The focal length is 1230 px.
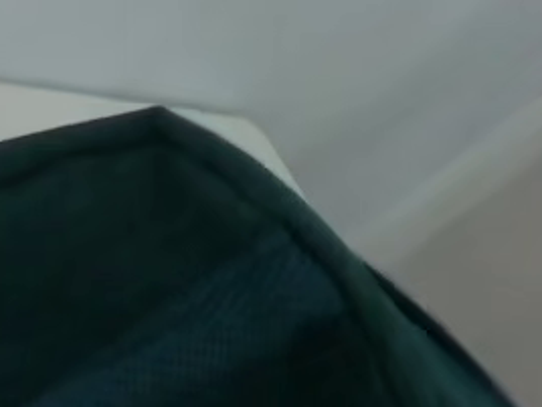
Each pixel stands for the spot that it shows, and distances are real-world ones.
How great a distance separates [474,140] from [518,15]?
0.34m

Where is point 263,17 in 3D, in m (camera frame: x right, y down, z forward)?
(-0.004, -0.119, 0.784)

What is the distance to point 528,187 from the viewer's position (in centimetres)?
171.8

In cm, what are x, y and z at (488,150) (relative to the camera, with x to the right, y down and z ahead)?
(26.1, -6.4, 149.4)

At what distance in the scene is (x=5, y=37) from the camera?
625mm

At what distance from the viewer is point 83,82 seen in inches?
28.49

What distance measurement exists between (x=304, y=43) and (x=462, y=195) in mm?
824

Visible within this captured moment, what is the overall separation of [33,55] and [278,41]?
220 mm

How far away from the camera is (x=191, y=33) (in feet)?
2.44

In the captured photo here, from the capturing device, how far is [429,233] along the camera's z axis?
68.91 inches

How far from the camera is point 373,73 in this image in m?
1.00

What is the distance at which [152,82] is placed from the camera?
779 millimetres

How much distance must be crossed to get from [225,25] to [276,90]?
0.16 m

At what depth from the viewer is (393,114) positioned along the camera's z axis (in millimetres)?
1139

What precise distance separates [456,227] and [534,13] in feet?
2.29

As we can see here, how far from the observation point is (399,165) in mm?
1319

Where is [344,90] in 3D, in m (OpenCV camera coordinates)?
(0.060, -0.092, 0.999)
